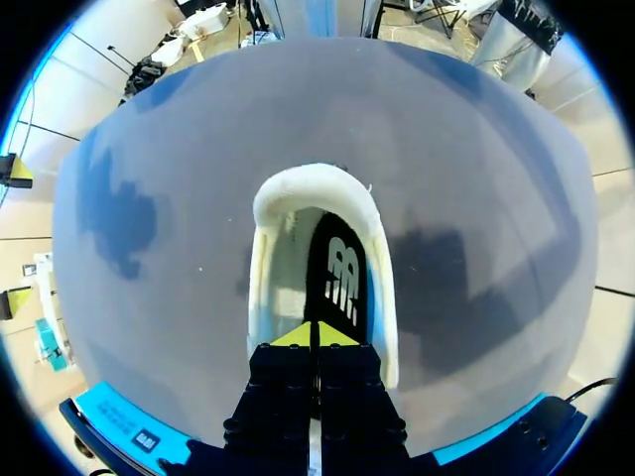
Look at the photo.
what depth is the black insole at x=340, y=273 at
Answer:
13.7 cm
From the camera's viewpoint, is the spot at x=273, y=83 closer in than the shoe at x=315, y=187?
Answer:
No
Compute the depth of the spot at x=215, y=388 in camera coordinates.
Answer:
19.6 cm
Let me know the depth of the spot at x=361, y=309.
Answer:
13.5 cm
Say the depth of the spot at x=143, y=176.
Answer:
19.7 cm
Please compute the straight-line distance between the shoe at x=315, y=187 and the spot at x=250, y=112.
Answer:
18.6 cm
